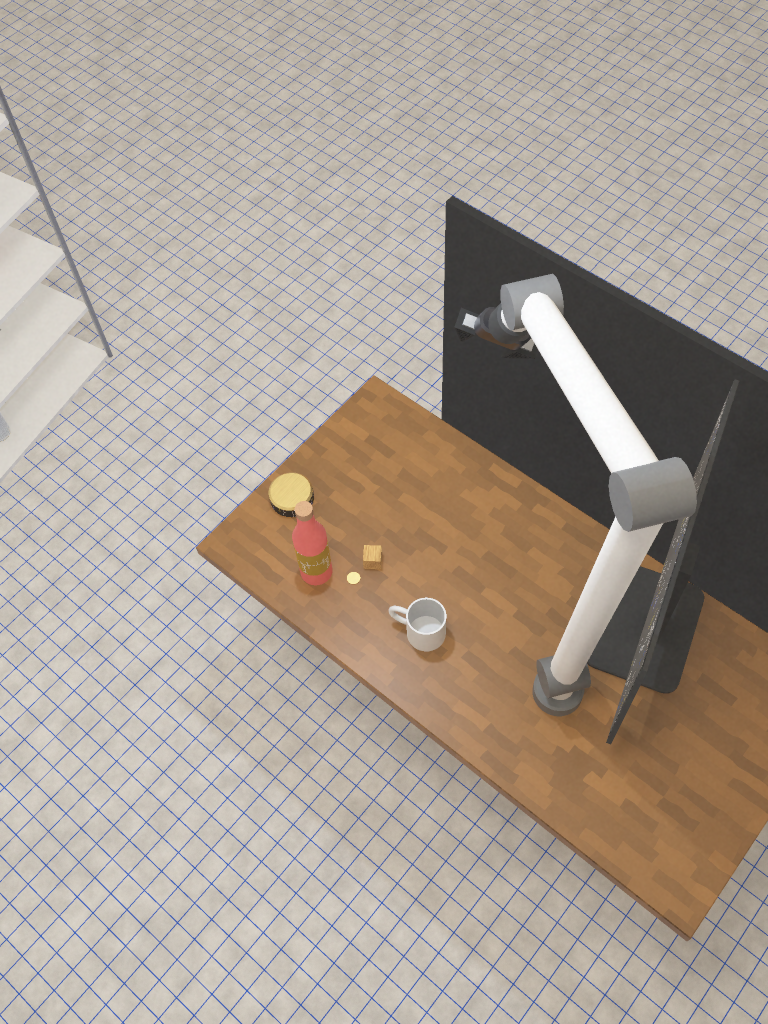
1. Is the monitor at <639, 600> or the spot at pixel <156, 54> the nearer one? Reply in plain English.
Of the monitor at <639, 600> and the spot at pixel <156, 54>, the camera is closer to the monitor at <639, 600>.
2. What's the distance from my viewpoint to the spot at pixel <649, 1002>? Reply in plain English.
The spot at pixel <649, 1002> lies at roughly 2.21 metres from the camera.
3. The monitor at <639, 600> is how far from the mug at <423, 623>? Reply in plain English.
As the crow flies, the mug at <423, 623> to the monitor at <639, 600> is 0.39 metres.
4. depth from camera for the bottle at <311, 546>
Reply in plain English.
Looking through the camera, the bottle at <311, 546> is about 1.79 metres away.
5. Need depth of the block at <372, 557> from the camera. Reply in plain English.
The block at <372, 557> is at a depth of 1.91 metres.
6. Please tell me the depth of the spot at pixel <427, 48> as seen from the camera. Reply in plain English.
The spot at pixel <427, 48> is at a depth of 3.80 metres.
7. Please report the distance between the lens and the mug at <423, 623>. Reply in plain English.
The z-distance from the camera to the mug at <423, 623> is 1.87 metres.
